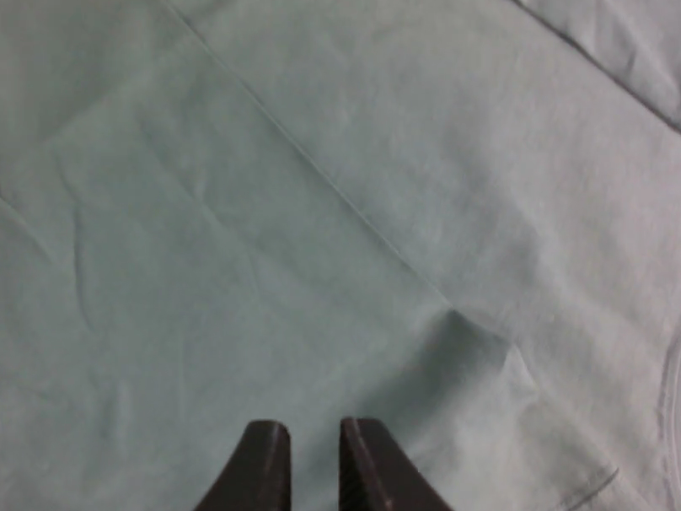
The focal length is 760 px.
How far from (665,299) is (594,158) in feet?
0.221

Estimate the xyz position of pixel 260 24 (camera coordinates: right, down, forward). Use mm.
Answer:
(-34, -96, 321)

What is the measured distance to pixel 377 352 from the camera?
0.296 m

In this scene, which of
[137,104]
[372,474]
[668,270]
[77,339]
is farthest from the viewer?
[668,270]

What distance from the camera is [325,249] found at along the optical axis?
303mm

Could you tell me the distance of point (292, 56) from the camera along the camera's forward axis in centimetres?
32.1

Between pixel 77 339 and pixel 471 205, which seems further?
pixel 471 205

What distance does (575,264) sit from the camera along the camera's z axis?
32.8 cm

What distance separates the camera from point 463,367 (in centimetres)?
30.3

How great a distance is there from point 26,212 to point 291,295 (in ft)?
0.339

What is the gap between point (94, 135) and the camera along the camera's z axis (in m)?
0.292

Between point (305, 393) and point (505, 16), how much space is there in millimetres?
193

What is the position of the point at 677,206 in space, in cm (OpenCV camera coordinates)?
(14.7, -2.1, 34.8)

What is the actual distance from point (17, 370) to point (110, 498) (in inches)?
2.19

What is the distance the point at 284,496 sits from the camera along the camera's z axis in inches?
3.64

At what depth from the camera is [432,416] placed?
0.966 feet

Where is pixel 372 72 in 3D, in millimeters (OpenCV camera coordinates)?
(14, -77, 329)

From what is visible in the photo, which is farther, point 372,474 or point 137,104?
point 137,104

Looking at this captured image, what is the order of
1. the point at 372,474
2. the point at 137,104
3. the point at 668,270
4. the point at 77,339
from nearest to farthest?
1. the point at 372,474
2. the point at 77,339
3. the point at 137,104
4. the point at 668,270

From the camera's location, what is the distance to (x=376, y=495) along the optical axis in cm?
9.0

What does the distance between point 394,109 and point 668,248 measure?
0.437 ft
